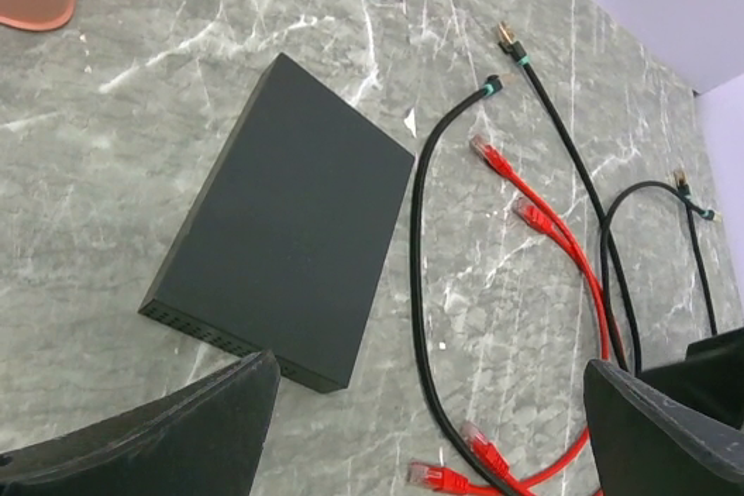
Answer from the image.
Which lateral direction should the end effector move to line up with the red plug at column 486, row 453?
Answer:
right
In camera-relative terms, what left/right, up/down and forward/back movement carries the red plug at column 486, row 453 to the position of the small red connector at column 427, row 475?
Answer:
left by 3.7 centimeters, down by 0.5 centimeters, back by 2.9 centimeters
